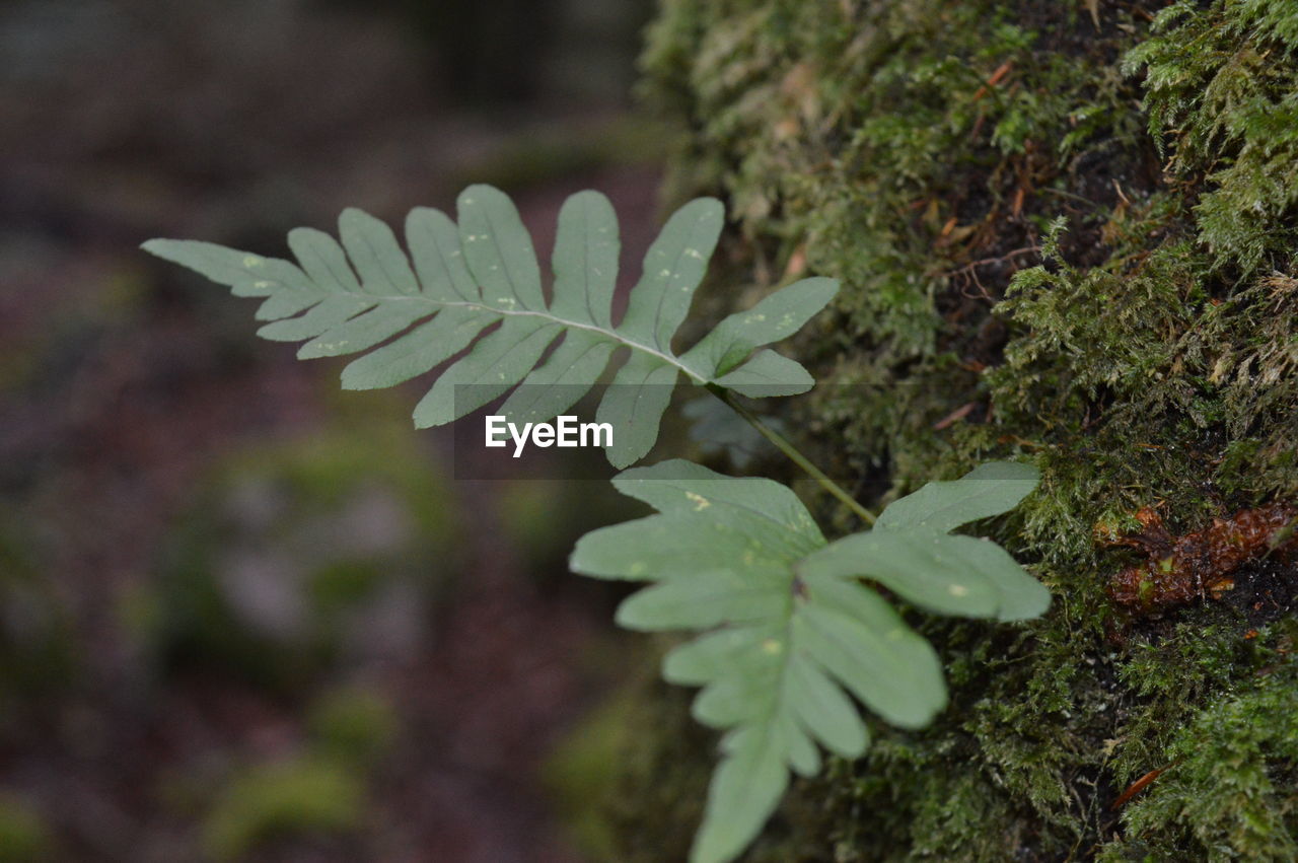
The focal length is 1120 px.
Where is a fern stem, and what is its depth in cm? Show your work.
Position in the image: (791, 451)
Endpoints: (705, 384), (874, 522)
Span in pixels = sqrt((874 - 705)^2 + (522 - 384)^2) = 218 px
True span ≈ 4.6 cm
Depth = focal length * true span / span in pixels = 1120 * 4.6 / 218 = 23.6 cm
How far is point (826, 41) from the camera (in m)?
0.319
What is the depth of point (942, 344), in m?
0.277
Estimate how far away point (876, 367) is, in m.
0.285
